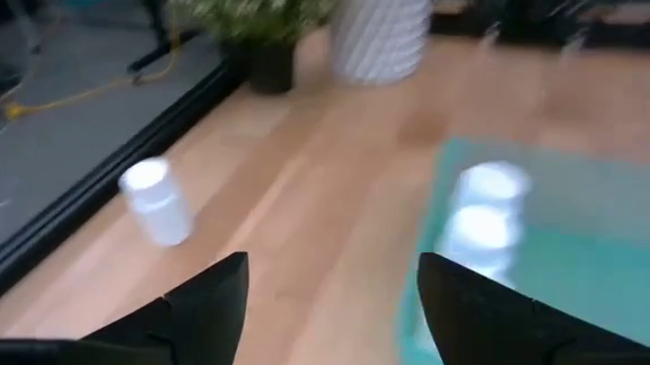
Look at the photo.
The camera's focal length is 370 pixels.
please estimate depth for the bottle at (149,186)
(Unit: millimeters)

280 mm

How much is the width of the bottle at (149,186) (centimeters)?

4.1 cm

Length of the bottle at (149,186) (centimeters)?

7.6 cm

